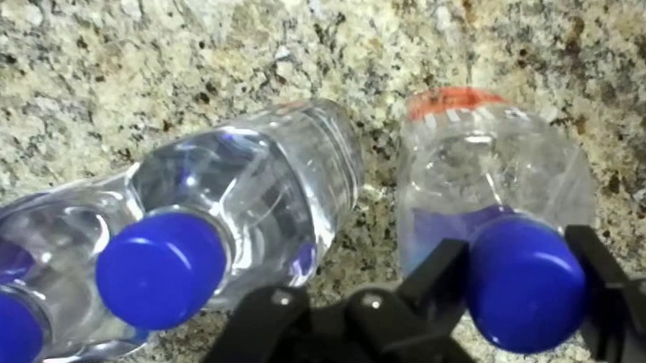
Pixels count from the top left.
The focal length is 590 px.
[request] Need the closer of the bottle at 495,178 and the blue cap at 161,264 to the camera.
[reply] blue cap
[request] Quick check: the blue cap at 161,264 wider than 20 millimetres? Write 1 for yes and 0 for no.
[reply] 1
